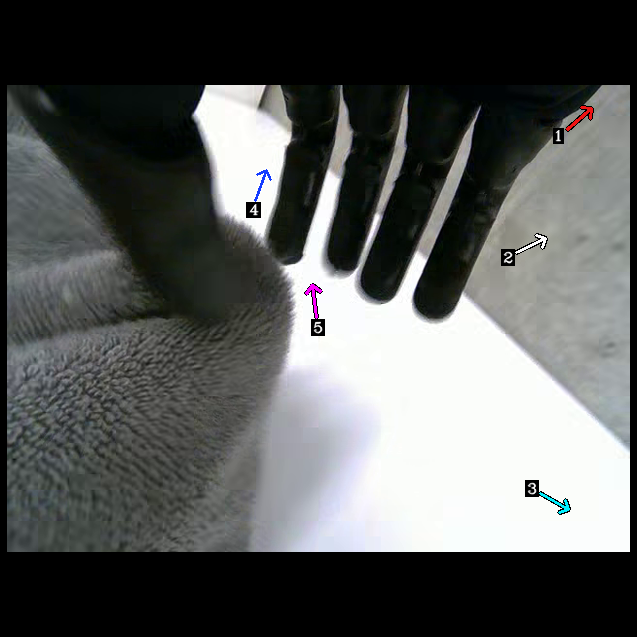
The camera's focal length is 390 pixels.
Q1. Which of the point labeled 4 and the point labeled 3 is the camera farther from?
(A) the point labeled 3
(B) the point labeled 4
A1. B

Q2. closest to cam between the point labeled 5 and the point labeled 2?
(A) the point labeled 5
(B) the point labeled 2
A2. A

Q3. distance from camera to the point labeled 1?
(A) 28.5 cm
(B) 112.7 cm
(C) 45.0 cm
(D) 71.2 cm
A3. C

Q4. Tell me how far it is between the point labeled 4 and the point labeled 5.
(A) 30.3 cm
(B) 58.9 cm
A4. A

